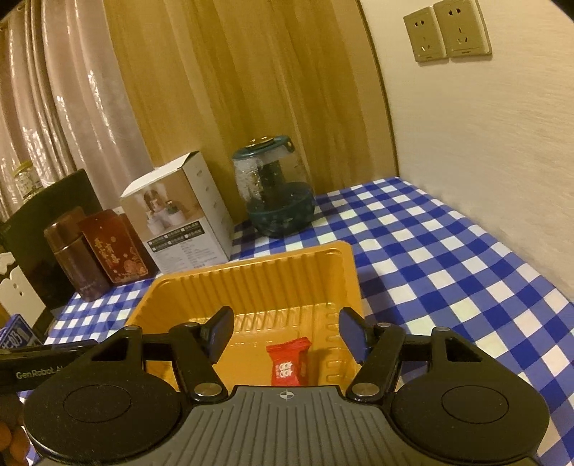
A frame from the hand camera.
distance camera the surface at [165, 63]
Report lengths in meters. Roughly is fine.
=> about 0.39 metres
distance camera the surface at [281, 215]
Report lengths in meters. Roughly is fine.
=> about 0.45 metres
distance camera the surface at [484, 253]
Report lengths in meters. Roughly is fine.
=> about 0.29 metres
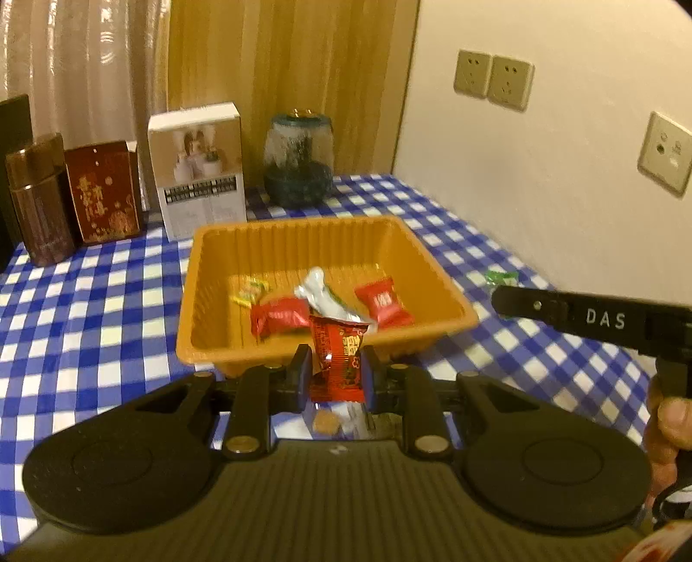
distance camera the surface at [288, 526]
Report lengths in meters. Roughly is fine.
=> about 0.04 metres
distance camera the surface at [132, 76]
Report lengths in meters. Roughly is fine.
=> about 0.42 metres
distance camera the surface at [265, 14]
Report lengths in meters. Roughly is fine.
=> about 0.42 metres
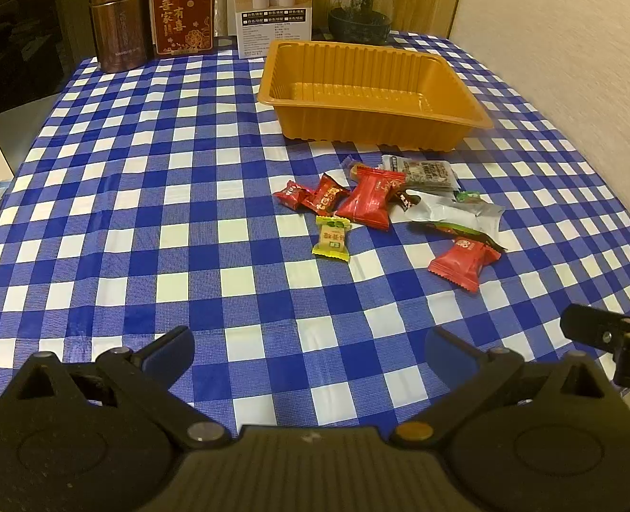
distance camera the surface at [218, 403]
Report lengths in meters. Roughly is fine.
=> about 0.23 metres
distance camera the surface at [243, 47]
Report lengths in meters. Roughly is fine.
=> about 0.54 metres
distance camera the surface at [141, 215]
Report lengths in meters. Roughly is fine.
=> about 0.32 metres
